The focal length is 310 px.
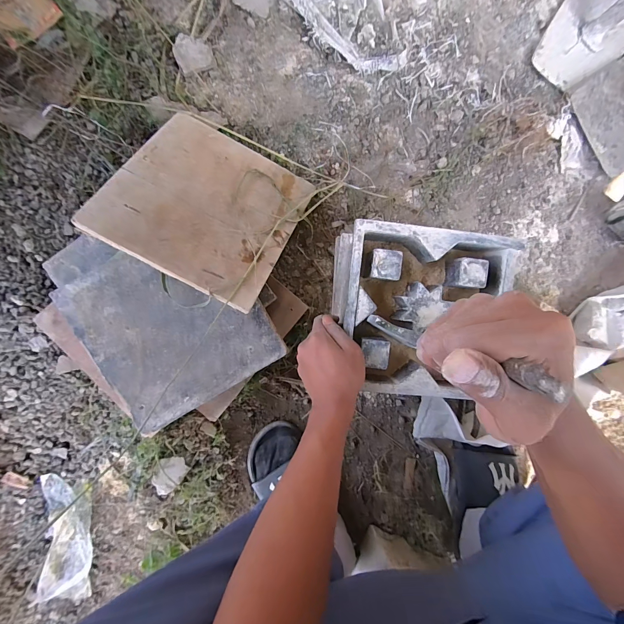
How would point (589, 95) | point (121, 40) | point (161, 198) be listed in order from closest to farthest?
1. point (161, 198)
2. point (121, 40)
3. point (589, 95)

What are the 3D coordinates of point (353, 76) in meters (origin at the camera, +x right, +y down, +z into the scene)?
(0.070, -0.397, 0.520)

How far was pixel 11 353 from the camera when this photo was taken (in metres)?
0.490

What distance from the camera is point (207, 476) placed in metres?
0.524

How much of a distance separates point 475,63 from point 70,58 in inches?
25.37

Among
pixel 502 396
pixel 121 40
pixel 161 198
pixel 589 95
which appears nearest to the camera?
pixel 502 396

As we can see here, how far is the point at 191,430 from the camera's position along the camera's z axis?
1.706 ft

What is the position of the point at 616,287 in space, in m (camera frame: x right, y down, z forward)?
(0.568, -0.045, 0.577)

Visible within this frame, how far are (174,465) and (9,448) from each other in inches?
10.91

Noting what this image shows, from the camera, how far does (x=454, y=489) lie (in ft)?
1.850

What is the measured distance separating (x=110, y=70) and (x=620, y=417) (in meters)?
1.055

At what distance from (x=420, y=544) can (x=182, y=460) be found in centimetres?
44.9

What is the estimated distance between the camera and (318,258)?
0.538 m

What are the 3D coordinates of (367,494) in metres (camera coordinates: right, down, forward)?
(0.101, 0.331, 0.561)

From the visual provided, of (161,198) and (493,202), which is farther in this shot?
(493,202)

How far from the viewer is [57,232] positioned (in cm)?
49.6

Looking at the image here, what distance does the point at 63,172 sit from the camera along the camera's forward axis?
49.2 centimetres

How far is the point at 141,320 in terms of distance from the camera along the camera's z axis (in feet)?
1.476

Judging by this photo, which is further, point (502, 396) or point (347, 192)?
point (347, 192)

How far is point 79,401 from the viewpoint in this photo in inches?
20.19

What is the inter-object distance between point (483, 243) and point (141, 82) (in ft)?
1.863

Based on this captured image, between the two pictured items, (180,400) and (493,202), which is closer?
(180,400)

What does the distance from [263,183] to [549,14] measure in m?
0.574
